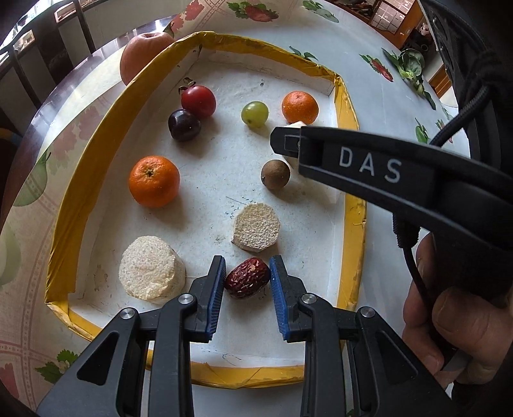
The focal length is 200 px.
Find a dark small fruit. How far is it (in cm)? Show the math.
Position in the image: (243, 283)
Endpoints: (229, 294), (265, 263)
Apparent size = √((265 − 229)² + (294 − 263)²) = 48 px
Real size ≈ 2.8 cm
Distance = focal length × real size / apparent size = 200 × 2.8 / 48 = 11.7 cm
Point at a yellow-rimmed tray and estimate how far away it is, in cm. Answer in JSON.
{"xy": [96, 217], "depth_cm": 11.5}
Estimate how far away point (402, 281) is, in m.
0.146
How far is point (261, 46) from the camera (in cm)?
17.3
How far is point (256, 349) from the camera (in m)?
0.111
